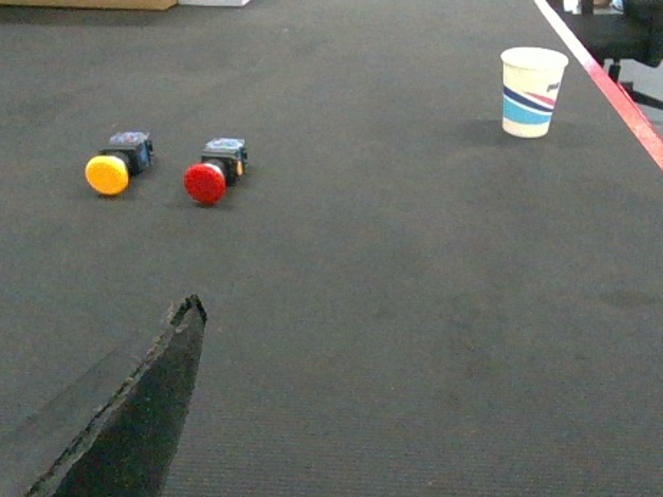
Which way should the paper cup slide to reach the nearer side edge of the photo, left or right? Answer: right
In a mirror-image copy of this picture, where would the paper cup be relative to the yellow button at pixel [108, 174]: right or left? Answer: left
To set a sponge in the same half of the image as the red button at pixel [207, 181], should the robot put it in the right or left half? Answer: left
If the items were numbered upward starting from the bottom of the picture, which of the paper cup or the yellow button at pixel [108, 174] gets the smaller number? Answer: the yellow button
